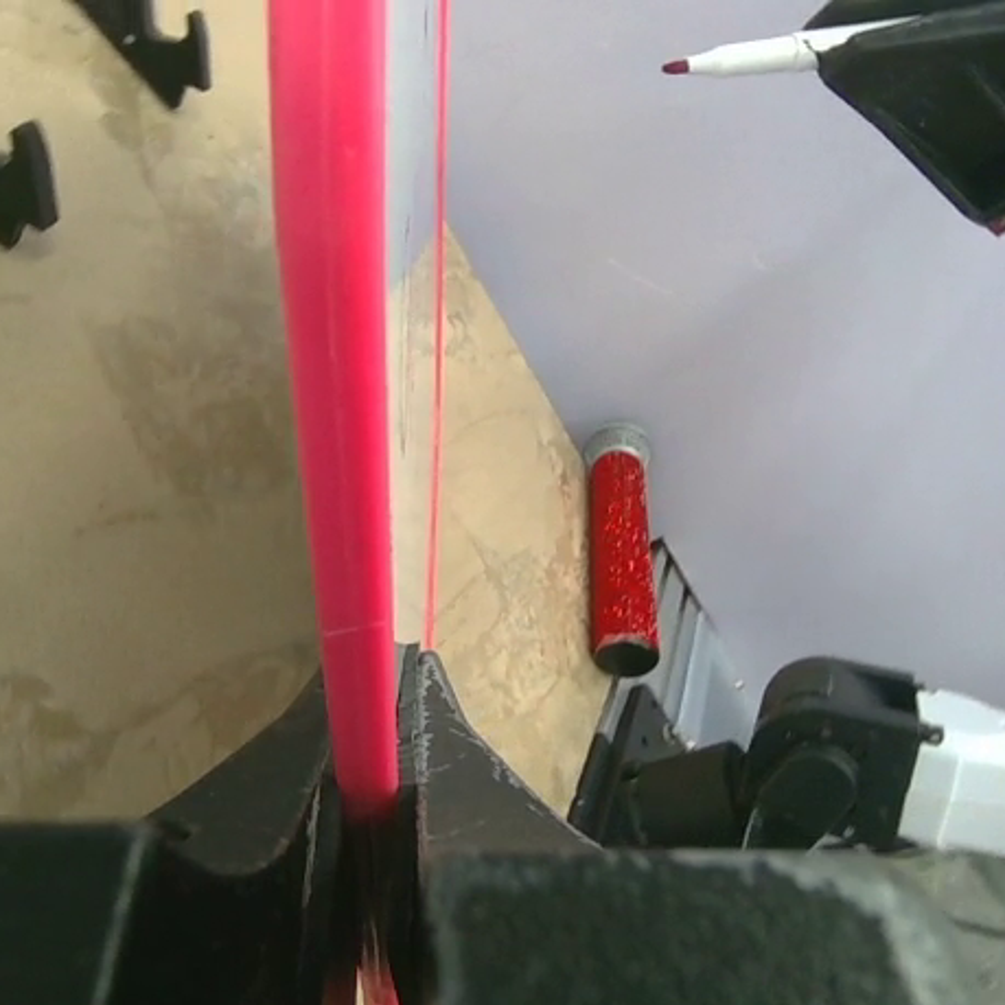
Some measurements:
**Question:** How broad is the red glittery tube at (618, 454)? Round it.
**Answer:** The red glittery tube at (618, 454): about 0.04 meters.

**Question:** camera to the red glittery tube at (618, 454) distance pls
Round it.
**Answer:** Its depth is about 0.64 meters.

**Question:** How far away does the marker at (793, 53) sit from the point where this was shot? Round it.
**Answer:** It's about 0.23 meters away.

